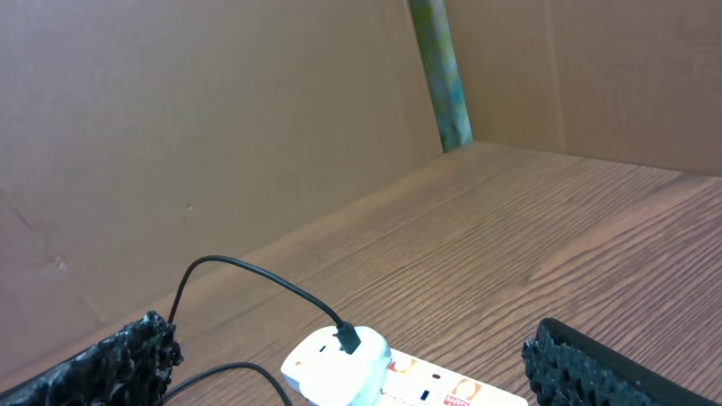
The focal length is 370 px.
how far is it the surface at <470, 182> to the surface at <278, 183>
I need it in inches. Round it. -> 13
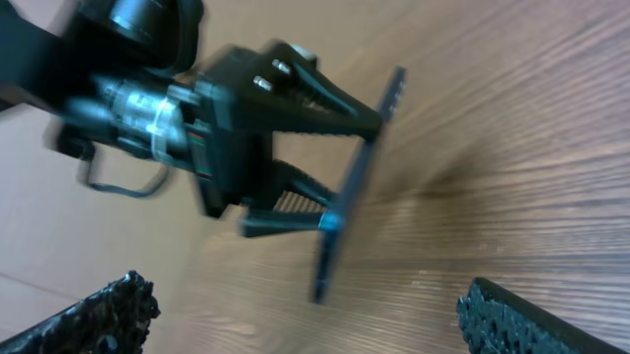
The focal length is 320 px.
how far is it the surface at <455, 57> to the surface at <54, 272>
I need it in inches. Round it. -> 34
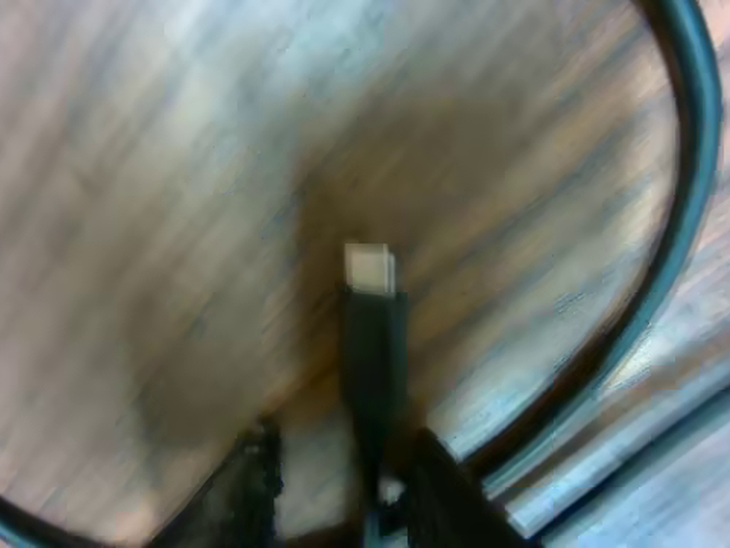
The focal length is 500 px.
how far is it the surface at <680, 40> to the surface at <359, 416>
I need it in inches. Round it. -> 3
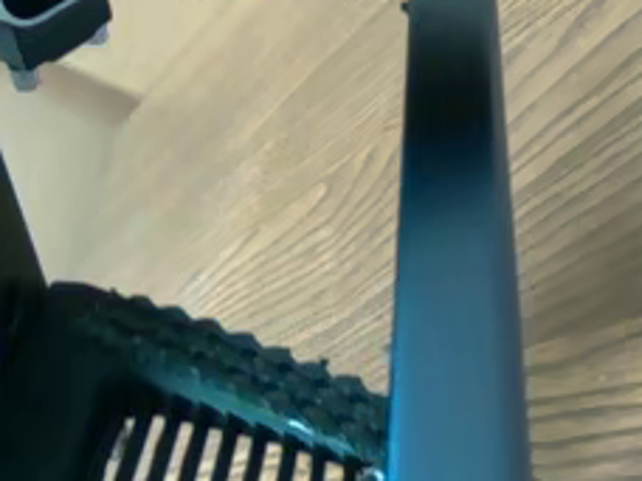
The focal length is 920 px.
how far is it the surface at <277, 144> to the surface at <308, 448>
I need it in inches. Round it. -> 15
